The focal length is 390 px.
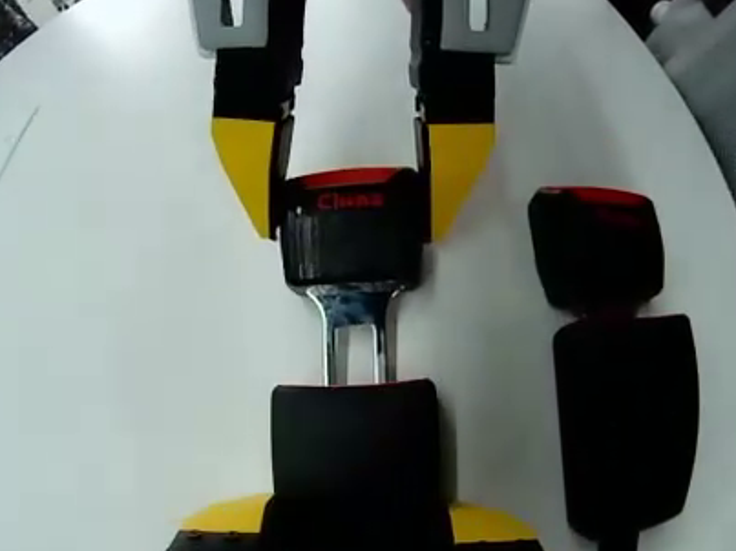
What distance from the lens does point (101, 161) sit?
0.682ft

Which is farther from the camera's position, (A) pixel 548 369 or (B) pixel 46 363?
(B) pixel 46 363

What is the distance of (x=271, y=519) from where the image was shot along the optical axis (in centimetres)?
8.4

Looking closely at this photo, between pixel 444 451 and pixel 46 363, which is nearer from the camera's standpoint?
pixel 444 451

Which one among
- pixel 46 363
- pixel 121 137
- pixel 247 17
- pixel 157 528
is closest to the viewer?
pixel 247 17

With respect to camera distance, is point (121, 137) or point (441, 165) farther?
point (121, 137)

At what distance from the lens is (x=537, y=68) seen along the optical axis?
0.196 metres

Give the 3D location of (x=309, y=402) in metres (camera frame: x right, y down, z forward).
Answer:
(-0.017, 0.037, 0.109)

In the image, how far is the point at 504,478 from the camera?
0.390ft

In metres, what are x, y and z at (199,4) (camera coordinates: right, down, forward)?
(-0.049, -0.084, 0.088)

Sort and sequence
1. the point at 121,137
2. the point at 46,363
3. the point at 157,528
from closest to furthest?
the point at 157,528 < the point at 46,363 < the point at 121,137

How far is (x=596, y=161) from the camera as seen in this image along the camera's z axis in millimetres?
167

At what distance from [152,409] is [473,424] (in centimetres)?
13.3

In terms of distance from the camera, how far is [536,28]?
0.214 metres

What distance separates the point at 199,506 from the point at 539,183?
20.3 cm

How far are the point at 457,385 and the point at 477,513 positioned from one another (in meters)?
0.053

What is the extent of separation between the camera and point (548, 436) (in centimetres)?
12.3

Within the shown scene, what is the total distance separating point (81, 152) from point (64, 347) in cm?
15.1

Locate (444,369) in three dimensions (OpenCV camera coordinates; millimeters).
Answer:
(28, 34, 137)

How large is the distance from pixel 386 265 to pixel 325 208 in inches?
1.11

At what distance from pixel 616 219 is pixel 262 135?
0.125 m

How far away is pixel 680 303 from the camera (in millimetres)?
135

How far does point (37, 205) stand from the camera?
20.7cm
